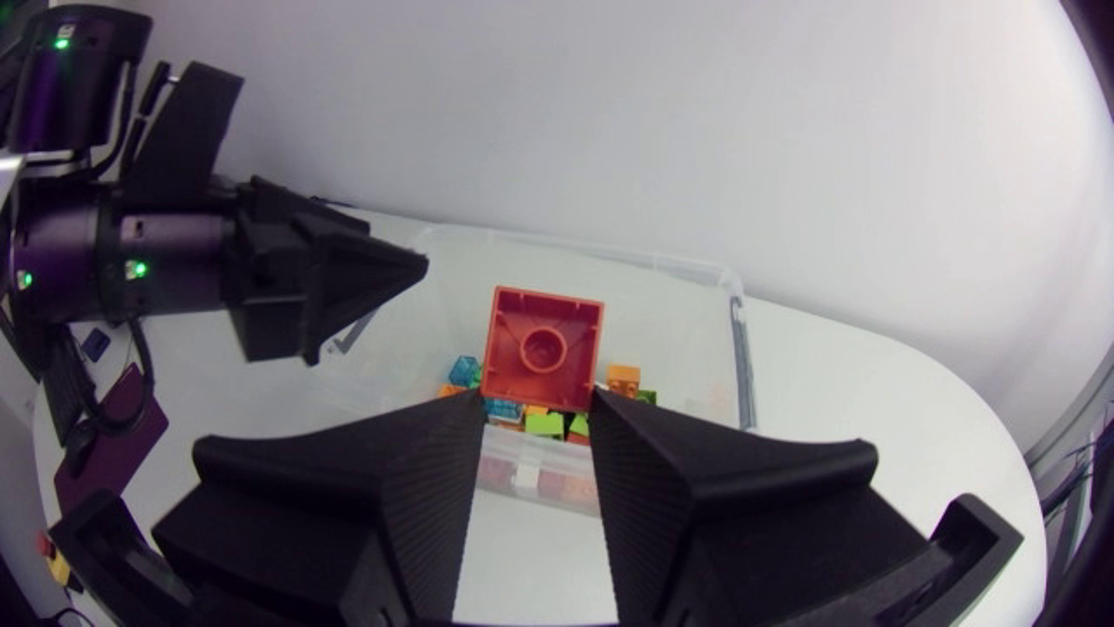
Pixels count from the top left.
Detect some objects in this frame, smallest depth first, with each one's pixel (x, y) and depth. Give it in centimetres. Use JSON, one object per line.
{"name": "green toy block", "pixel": [549, 424], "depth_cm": 32.4}
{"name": "clear plastic bin", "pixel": [679, 321], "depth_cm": 33.4}
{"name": "orange toy block", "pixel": [624, 380], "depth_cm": 36.5}
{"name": "blue toy block", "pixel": [503, 410], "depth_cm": 37.2}
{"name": "blue toy block", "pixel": [465, 370], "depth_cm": 40.9}

